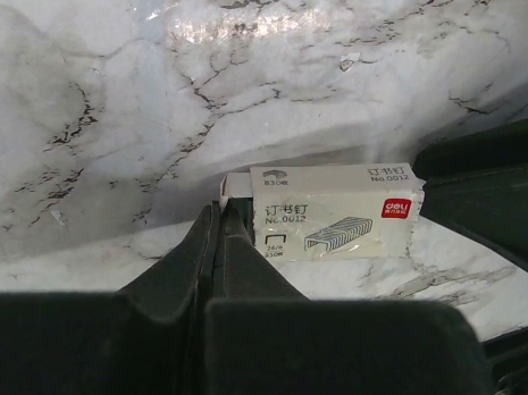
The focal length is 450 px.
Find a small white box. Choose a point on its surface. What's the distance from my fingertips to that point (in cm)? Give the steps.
Where the fingertips would meet: pixel (221, 216), depth ≈ 14.9 cm
Small white box: pixel (319, 211), depth ≈ 14.1 cm
Ahead = object depth − fingertip depth = 14.1 − 14.9 = -0.8 cm
Right of the fingertips ≈ 3.1 cm
Down from the fingertips ≈ -0.2 cm
Straight-line distance = √(ahead² + right² + down²) = √((-0.8)² + 3.1² + (-0.2)²) = 3.2 cm
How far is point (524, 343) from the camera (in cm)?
32.1
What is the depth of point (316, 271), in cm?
19.5
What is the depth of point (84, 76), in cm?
11.5
